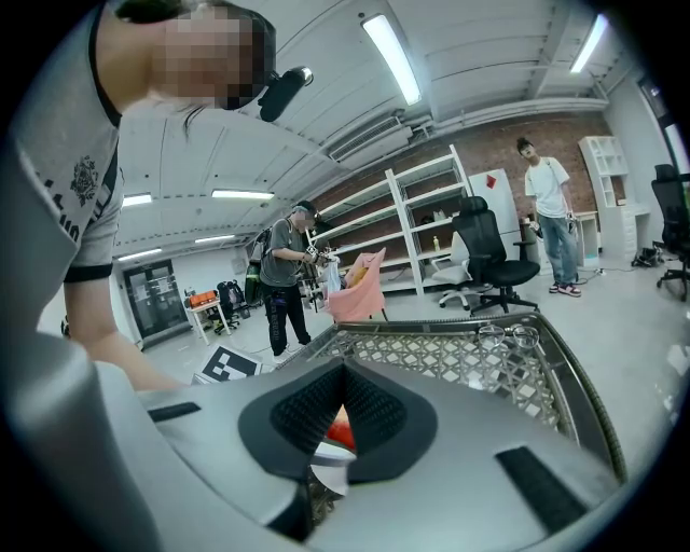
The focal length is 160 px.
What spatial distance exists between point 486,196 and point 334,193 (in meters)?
2.54

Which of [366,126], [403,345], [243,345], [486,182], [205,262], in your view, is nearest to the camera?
[403,345]

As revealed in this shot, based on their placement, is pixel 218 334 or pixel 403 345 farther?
pixel 218 334

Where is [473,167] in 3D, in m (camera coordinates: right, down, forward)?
(1.866, -1.564, 1.752)

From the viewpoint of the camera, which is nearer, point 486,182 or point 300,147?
point 486,182

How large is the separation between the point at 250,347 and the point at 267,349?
0.39 m

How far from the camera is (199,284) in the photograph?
11.896 feet

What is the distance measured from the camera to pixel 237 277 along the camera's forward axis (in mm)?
4489

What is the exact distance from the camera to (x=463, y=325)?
0.33m

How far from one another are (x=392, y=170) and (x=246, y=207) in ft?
10.13

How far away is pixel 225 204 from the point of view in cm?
266.9

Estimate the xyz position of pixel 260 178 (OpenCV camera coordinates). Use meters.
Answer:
(-1.462, -1.659, 2.378)

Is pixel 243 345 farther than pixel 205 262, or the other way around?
pixel 205 262

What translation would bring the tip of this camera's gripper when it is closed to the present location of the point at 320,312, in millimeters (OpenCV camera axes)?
(-411, 574, 2585)

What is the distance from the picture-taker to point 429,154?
2.02 metres

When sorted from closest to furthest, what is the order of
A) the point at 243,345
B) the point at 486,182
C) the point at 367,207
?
the point at 486,182 < the point at 243,345 < the point at 367,207

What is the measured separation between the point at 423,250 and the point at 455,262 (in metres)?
0.77

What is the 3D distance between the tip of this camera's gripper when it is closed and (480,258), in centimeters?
130.0

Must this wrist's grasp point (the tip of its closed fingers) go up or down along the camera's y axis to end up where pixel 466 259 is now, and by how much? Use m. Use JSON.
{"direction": "up", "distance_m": 0.228}

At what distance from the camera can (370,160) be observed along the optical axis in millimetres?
2351

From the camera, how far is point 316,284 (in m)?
3.30

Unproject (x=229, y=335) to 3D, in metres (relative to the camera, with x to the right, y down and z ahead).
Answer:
(-2.199, 1.152, 2.597)

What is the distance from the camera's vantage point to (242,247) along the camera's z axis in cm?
465.3

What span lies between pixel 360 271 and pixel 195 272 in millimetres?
4699

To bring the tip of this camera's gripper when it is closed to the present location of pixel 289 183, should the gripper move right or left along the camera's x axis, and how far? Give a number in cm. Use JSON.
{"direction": "left", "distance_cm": 108.4}

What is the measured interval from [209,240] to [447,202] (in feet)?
17.60

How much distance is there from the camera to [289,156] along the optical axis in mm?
2105
